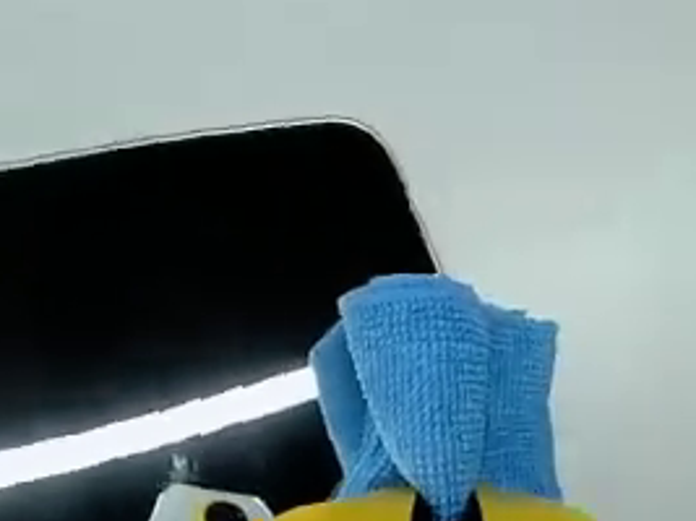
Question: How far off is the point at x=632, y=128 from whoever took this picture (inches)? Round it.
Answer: 9 in

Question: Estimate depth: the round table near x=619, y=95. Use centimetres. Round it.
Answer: 24 cm

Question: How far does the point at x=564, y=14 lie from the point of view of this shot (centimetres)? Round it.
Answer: 27 cm

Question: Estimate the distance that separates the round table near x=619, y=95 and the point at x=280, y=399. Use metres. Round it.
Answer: 0.22 m

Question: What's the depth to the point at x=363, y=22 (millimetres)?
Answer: 218 mm

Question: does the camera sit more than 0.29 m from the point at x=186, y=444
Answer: nope

